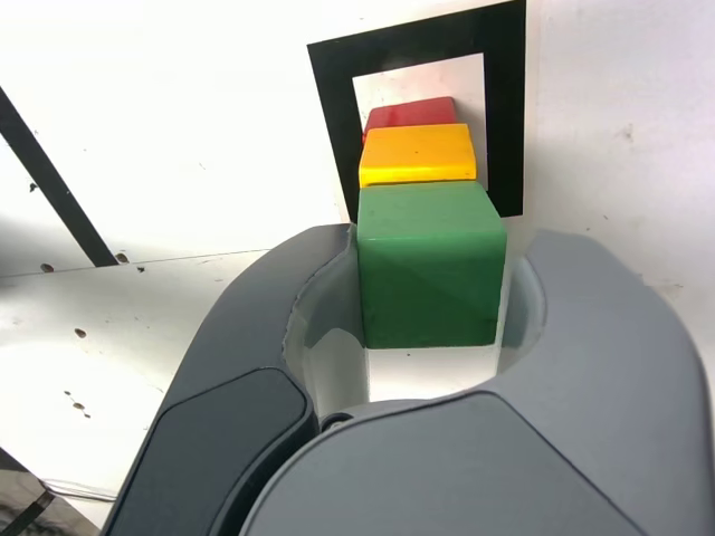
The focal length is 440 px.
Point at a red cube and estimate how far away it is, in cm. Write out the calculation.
Location: (412, 112)
Edges: (367, 125), (454, 107)
Size in the image = sqrt((454 - 367)^2 + (125 - 107)^2) = 89 px
True size: about 4.1 cm
Depth = focal length * true size / size in the image = 440 * 4.1 / 89 = 20.3 cm
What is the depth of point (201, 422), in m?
0.068
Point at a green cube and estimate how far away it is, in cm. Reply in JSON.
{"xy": [430, 262], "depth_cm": 11.3}
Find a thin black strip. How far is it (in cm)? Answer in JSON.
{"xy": [45, 180], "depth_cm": 26.8}
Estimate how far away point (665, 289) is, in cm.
26.3
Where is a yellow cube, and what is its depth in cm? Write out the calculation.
Location: (416, 154)
Edges: (361, 158), (474, 150)
Size in the image = sqrt((474 - 361)^2 + (158 - 150)^2) = 113 px
True size: about 3.9 cm
Depth = focal length * true size / size in the image = 440 * 3.9 / 113 = 15.2 cm
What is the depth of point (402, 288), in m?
0.117
